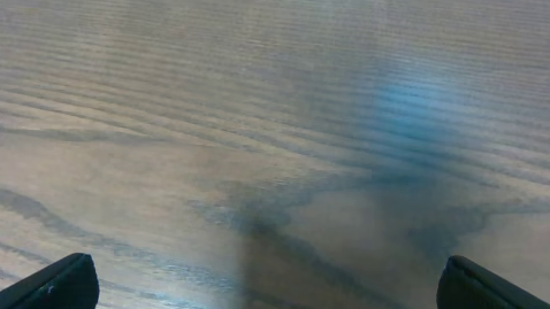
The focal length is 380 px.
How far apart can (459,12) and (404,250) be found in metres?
0.17

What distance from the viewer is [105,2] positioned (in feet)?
0.88

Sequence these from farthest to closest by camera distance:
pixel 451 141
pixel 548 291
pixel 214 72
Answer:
pixel 214 72
pixel 451 141
pixel 548 291

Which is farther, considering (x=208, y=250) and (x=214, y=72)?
(x=214, y=72)

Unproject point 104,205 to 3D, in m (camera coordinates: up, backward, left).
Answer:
(-0.028, -0.207, 0.096)

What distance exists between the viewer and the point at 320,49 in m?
0.24

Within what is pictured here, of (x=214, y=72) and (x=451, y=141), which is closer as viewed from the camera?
(x=451, y=141)

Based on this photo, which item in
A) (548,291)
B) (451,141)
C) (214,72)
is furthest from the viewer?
(214,72)

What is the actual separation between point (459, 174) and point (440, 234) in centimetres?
3.6

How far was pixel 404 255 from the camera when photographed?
0.625ft

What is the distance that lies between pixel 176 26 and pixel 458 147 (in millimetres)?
196

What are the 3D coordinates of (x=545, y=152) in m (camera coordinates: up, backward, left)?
(0.001, -0.208, -0.149)

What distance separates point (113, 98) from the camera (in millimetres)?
235

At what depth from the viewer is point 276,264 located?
0.19 metres

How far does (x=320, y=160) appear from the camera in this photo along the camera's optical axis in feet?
0.70

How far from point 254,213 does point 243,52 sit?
0.11 m

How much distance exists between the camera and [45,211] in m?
0.21

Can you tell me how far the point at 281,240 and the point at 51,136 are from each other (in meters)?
0.15

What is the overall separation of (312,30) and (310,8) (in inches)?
0.76

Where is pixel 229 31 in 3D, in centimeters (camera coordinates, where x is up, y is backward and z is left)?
(8.4, -25.2, 3.1)

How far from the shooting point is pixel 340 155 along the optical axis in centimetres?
21.3

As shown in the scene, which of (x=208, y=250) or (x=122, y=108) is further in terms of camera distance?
(x=122, y=108)

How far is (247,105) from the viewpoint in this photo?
22.8 cm
